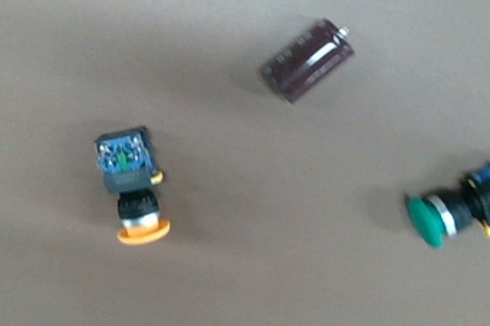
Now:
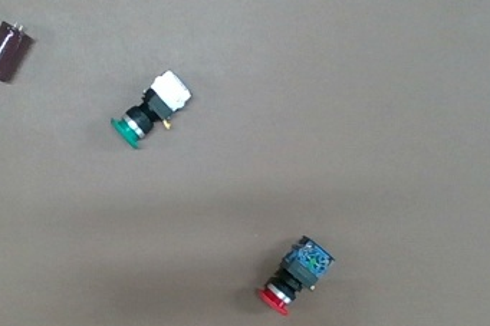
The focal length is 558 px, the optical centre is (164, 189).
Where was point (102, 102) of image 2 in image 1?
[404, 165]
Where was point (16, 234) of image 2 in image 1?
[221, 288]
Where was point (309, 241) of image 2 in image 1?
out of view
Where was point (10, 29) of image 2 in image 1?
[335, 36]
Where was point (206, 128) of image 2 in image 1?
out of view
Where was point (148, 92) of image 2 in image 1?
[486, 183]
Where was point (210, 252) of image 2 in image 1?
out of view
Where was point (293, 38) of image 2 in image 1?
out of view
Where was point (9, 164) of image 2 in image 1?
[246, 203]
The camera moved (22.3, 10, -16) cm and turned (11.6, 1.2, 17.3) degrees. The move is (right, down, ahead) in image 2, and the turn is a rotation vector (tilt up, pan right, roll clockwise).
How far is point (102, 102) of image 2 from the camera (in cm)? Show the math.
Match in image 1: (404, 165)
Lens distortion: small
Corrected for the turn = (404, 165) rotated by (-11.6, -1.2, -17.3) degrees = (389, 208)
Disparity in x = 389 - 102 = 287 px
Pixels from centre = 389 - 164 = 225 px
Depth = (focal length * move right - pixels from centre * move ahead) / disparity = (558 * 22.3 - 225 * (-16)) / 287 = (12443.4 - (-3600)) / 287 = 16043.4 / 287 = 55.9 cm
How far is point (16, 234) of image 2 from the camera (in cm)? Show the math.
Match in image 1: (221, 288)
Lens distortion: small
Corrected for the turn = (221, 288) rotated by (-11.6, -1.2, -17.3) degrees = (258, 387)
Disparity in x = 258 - 16 = 242 px
Pixels from centre = 258 - 164 = 94 px
Depth = (focal length * move right - pixels from centre * move ahead) / disparity = (558 * 22.3 - 94 * (-16)) / 242 = (12443.4 - (-1504)) / 242 = 13947.4 / 242 = 57.6 cm
